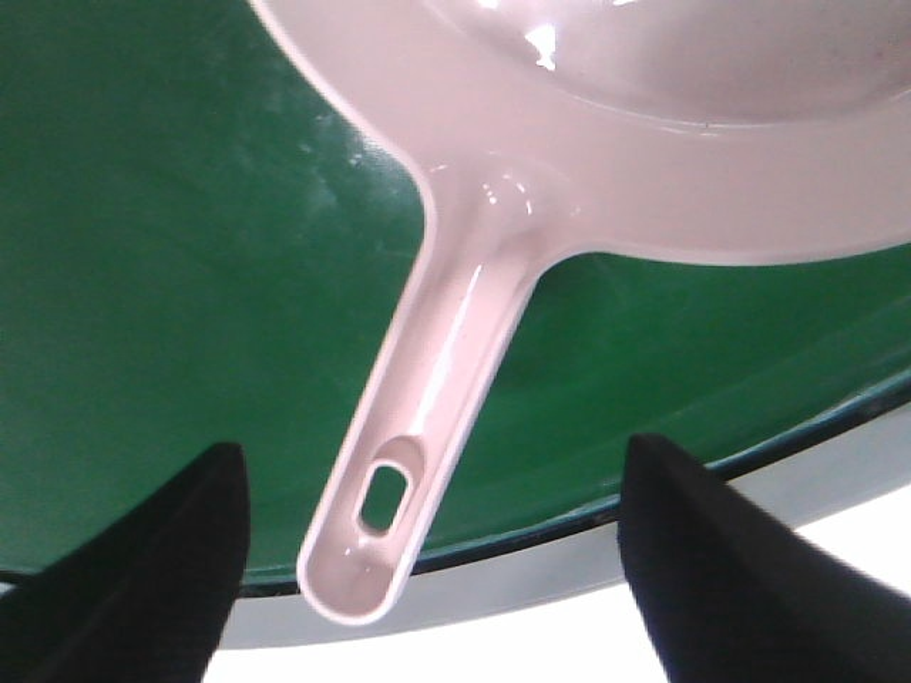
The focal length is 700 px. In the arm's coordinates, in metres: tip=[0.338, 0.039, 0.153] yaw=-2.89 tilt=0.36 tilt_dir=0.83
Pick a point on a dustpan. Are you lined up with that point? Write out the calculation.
Dustpan: at (683, 128)
Going straight down, the gripper lands at: (504, 311)
Error right in the image: about 0.034 m
Error up in the image: about 0.029 m
Image right, in the arm's axes = (cos(yaw), sin(yaw)) = (cos(-2.89), sin(-2.89)) = (-0.969, -0.249)
Image up, in the arm's axes = (-sin(yaw), cos(yaw)) = (0.249, -0.969)
Move = error right * image right + error up * image up = 0.034 * (-0.969, -0.249) + 0.029 * (0.249, -0.969) = (-0.026, -0.037) m
New position = tip + move = (0.338, 0.039) + (-0.026, -0.037) = (0.312, 0.002) m
Distance to move = sqrt((-0.026)^2 + (-0.037)^2) = 0.045 m
Lined up (within 0.02 m)? 0.045 >= 0.02, so no
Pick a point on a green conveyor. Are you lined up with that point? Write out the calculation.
Green conveyor: at (157, 244)
Going straight down, the gripper lands at: (504, 311)
Error right in the image: about -0.156 m
Error up in the image: about -0.046 m, after correcting for the viewing angle (in raw pixels, the point is above the landing spot)
Image right, in the arm's axes = (cos(yaw), sin(yaw)) = (cos(-2.89), sin(-2.89)) = (-0.969, -0.249)
Image up, in the arm's axes = (-sin(yaw), cos(yaw)) = (0.249, -0.969)
Move = error right * image right + error up * image up = -0.156 * (-0.969, -0.249) + (-0.046) * (0.249, -0.969) = (0.140, 0.083) m
New position = tip + move = (0.338, 0.039) + (0.140, 0.083) = (0.478, 0.122) m
Distance to move = sqrt(0.140^2 + 0.083^2) = 0.163 m
Lined up (within 0.02 m)? 0.163 >= 0.02, so no
